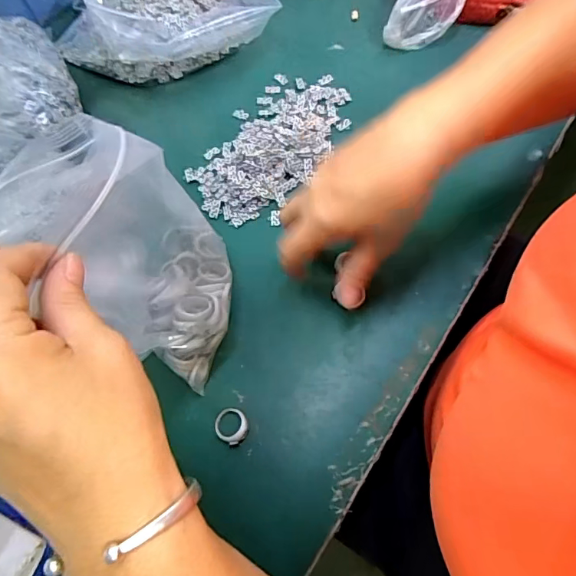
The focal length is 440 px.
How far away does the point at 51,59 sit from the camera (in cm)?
45.0

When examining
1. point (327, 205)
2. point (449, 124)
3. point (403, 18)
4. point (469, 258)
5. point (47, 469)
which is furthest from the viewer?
point (403, 18)

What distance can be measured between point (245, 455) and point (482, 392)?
0.171 metres

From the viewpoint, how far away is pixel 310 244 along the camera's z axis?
300 millimetres

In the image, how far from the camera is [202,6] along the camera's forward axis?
46.2cm

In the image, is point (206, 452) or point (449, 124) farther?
point (206, 452)

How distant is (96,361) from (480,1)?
0.471m

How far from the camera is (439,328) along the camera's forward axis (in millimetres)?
338

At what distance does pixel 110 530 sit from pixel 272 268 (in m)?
0.247

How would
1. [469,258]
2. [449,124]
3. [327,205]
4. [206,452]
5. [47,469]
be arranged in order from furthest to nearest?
1. [469,258]
2. [206,452]
3. [327,205]
4. [449,124]
5. [47,469]

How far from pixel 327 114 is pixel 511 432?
1.092 feet

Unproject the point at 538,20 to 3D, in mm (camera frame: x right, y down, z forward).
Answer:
(149, -157, 267)

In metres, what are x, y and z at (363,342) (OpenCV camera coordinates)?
(0.059, 0.044, 0.338)

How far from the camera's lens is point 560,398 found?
0.178 m

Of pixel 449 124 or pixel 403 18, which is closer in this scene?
pixel 449 124

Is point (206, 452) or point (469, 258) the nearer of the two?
point (206, 452)

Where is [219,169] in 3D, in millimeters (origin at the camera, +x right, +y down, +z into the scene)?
(-60, -104, 410)

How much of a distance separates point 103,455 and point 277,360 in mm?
200

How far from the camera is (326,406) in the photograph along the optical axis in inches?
12.74

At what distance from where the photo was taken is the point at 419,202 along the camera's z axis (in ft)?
0.883

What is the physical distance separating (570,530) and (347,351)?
21.0cm

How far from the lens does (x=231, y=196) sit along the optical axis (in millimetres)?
398

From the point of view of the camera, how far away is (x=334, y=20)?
0.475 meters
